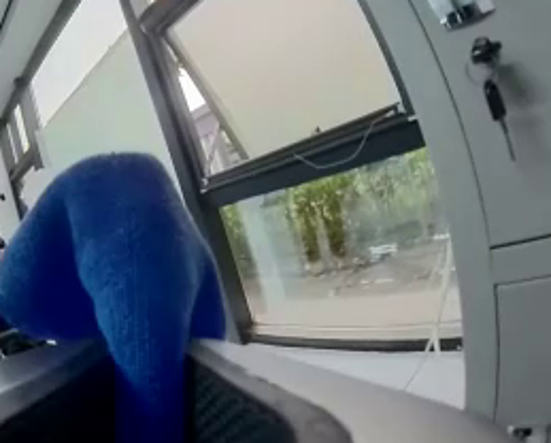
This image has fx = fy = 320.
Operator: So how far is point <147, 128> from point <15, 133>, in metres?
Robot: Approximately 2.146 metres
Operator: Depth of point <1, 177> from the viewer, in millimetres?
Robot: Approximately 2556 millimetres
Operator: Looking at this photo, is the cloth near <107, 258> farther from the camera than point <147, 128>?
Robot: No
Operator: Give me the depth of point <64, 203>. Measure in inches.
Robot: Approximately 3.4 inches
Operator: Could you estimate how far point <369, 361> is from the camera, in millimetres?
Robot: Approximately 1104 millimetres
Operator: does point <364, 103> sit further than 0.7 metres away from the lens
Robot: Yes
